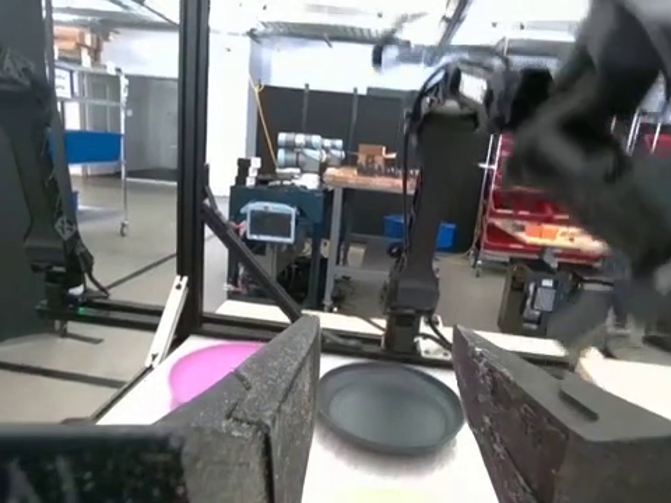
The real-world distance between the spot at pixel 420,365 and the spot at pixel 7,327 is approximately 2304 mm.
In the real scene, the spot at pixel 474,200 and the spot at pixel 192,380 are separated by 4090 mm, point to point.
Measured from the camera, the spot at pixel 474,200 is 4336 mm away.
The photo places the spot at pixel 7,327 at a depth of 2205 mm.
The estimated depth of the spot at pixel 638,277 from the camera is 260 mm.
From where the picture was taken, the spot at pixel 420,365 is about 720 mm away.
